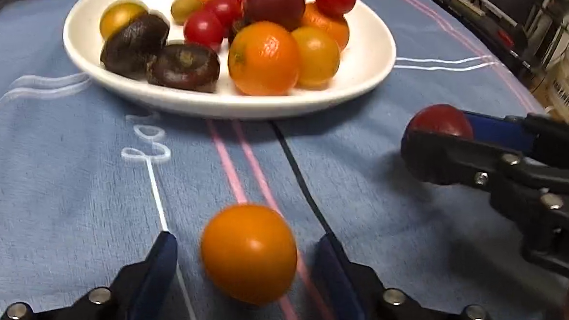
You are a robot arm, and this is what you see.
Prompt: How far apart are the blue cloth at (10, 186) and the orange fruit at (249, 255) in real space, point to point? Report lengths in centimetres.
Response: Around 13.3 centimetres.

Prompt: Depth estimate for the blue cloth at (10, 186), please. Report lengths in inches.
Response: The depth is 4.8 inches.

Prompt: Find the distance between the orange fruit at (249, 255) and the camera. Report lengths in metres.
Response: Close to 0.093 metres.

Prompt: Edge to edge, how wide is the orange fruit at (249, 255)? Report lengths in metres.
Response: Best guess: 0.034 metres.

